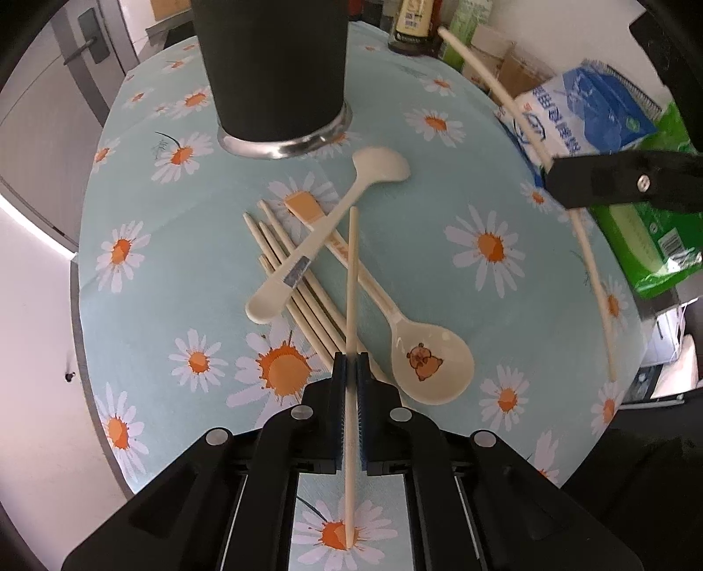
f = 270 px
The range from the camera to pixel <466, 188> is 187 millimetres.
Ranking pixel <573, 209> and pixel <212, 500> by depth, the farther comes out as pixel <573, 209>.
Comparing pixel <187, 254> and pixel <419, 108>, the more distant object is pixel <419, 108>.
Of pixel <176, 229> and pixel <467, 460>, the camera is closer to pixel <467, 460>.
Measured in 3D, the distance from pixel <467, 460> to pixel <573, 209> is 99 millimetres.
